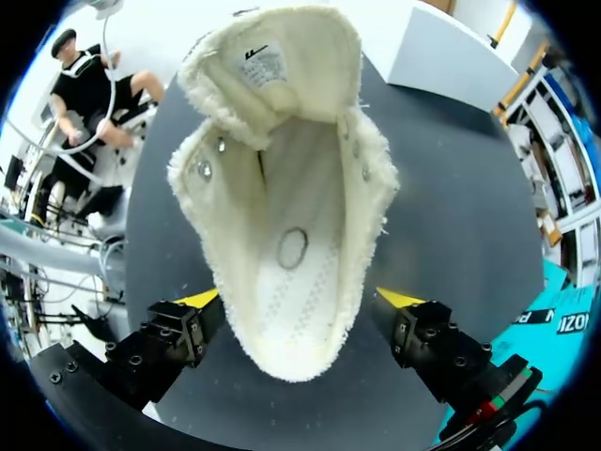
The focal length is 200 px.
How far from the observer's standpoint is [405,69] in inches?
7.49

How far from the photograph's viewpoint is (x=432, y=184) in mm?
178

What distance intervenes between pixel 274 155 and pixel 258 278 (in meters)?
0.109

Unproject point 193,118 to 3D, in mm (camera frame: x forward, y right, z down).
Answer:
(205, -137, -134)

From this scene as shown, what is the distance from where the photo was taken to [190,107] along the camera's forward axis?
0.213 m

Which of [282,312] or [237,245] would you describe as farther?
[282,312]

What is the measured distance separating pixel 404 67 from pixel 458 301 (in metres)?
0.305

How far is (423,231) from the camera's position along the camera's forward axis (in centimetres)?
16.5

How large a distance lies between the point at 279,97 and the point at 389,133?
0.145 metres

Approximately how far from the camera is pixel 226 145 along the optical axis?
100 mm

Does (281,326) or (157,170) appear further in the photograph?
(157,170)

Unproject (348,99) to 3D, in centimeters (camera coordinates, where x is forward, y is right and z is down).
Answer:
(9.3, 2.7, -6.8)

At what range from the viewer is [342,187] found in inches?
6.50

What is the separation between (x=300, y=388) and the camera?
130 mm

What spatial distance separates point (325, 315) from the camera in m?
0.139

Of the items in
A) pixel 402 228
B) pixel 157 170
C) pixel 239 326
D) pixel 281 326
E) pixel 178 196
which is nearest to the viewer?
pixel 178 196

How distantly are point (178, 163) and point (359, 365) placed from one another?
0.192 metres

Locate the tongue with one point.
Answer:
(272, 65)
